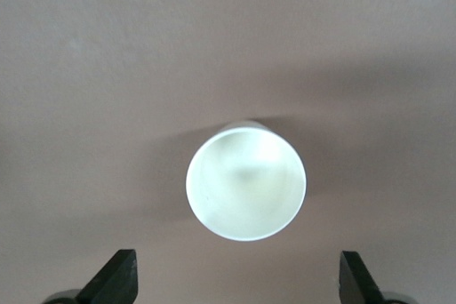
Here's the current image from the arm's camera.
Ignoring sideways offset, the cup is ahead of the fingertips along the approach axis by 14.4 cm.
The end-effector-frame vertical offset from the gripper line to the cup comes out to 1.2 cm up.
